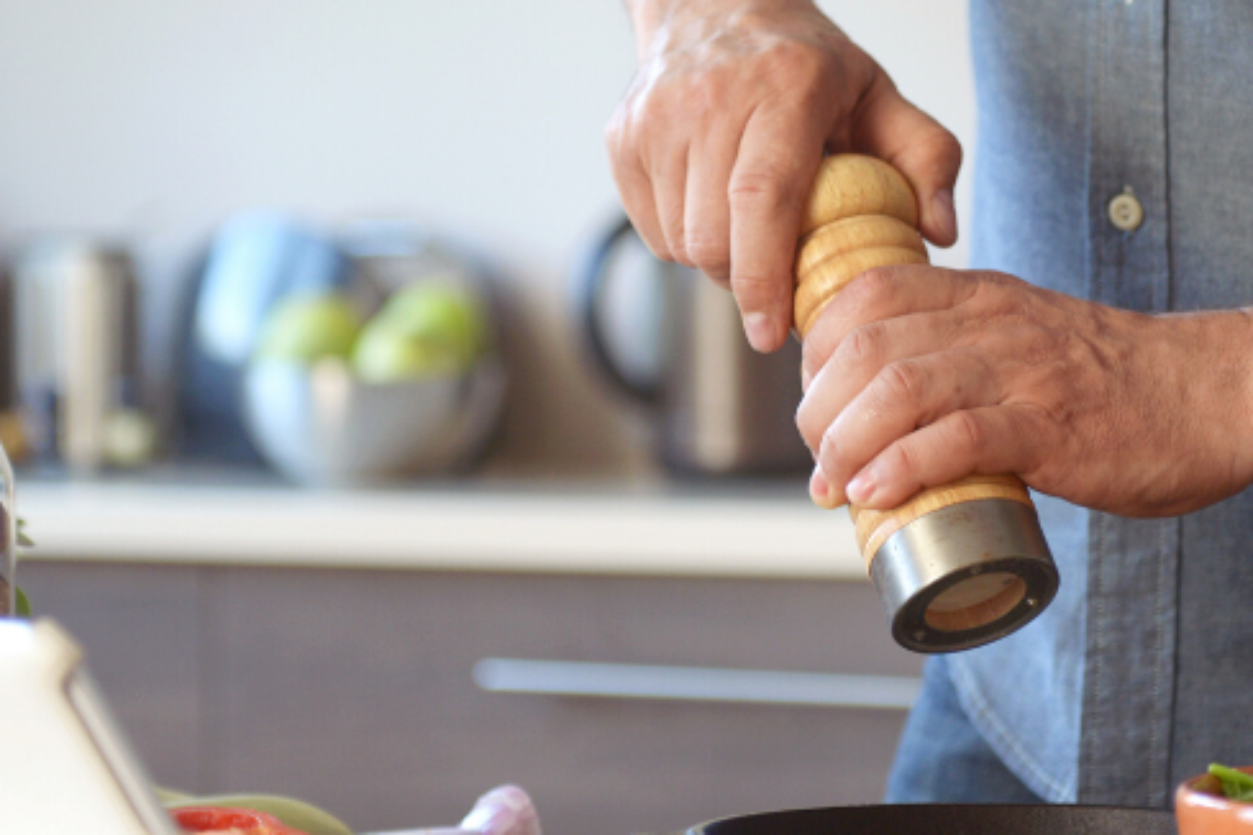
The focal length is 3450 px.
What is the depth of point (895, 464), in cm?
122.8
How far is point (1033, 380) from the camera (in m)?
1.302
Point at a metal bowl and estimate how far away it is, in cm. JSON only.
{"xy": [367, 421], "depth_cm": 291.7}
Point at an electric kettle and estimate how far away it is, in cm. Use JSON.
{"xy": [695, 364], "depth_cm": 285.6}
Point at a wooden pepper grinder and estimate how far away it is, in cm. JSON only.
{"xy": [939, 528], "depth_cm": 119.9}
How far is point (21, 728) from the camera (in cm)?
96.9
